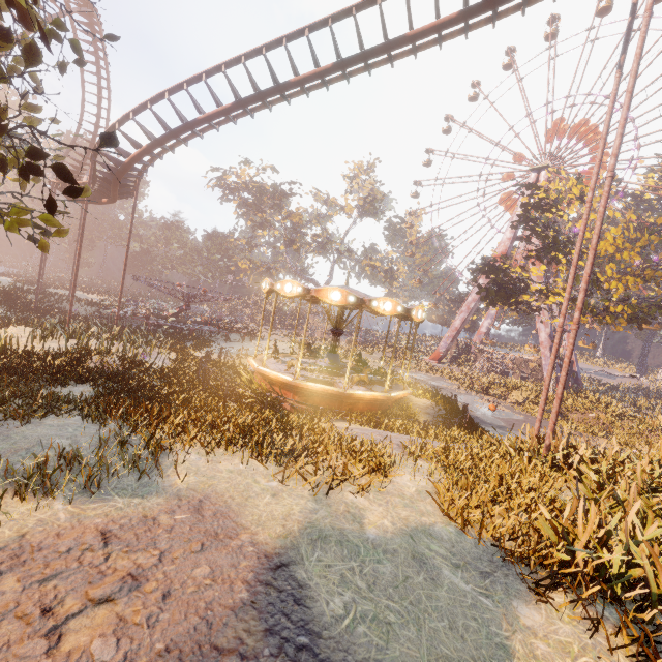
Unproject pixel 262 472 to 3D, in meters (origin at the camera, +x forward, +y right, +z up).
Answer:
(5.74, -1.19, -2.45)

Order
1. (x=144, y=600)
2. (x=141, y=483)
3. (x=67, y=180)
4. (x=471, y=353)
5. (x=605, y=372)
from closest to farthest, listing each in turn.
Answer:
(x=67, y=180)
(x=144, y=600)
(x=141, y=483)
(x=471, y=353)
(x=605, y=372)

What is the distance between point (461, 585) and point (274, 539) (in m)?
2.34

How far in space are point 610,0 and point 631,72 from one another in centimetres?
5187

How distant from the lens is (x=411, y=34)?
1157 centimetres

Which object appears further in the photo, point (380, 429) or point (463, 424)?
point (463, 424)

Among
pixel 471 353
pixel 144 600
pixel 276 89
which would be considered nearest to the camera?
pixel 144 600

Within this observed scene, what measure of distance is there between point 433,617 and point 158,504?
357 centimetres

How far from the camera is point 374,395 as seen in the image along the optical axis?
1302 centimetres

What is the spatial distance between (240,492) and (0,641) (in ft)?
8.98

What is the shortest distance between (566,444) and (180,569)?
981 cm

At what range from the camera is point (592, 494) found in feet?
22.1

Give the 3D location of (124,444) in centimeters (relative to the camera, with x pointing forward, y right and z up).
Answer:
(536, -334, -184)

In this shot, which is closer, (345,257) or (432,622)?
(432,622)

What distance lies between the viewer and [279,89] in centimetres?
1337

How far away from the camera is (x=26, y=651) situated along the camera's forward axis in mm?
2496

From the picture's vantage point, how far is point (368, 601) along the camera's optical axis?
352 centimetres

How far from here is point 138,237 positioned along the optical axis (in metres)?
75.2

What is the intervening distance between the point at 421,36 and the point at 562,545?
49.1 feet

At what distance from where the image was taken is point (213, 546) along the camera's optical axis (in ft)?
12.7

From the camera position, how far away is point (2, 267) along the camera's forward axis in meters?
63.2

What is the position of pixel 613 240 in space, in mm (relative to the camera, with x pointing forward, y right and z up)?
(24719, 21127, 6759)

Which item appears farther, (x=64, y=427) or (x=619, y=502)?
(x=619, y=502)
